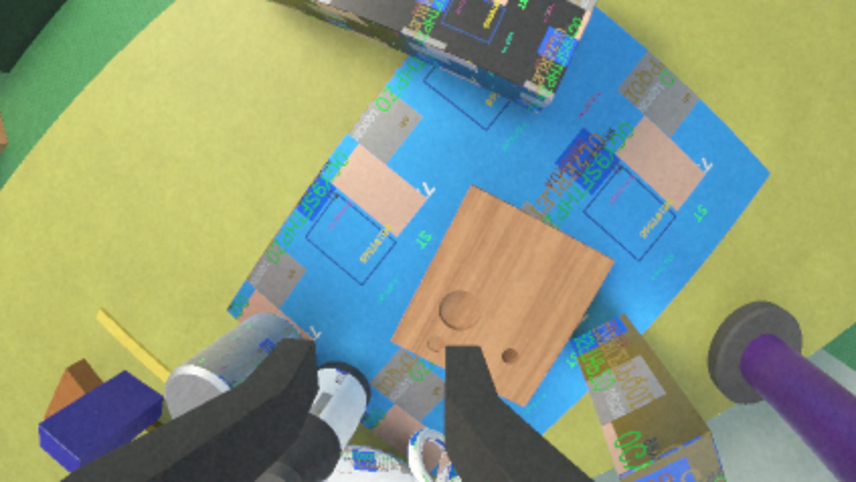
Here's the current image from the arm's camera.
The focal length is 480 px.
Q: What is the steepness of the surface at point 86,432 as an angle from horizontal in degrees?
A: 90
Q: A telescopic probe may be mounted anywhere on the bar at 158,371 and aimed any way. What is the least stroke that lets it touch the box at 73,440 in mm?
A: 22
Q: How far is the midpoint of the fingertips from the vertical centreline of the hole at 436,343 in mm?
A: 98
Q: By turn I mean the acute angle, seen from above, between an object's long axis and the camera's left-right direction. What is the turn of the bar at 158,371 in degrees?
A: 33
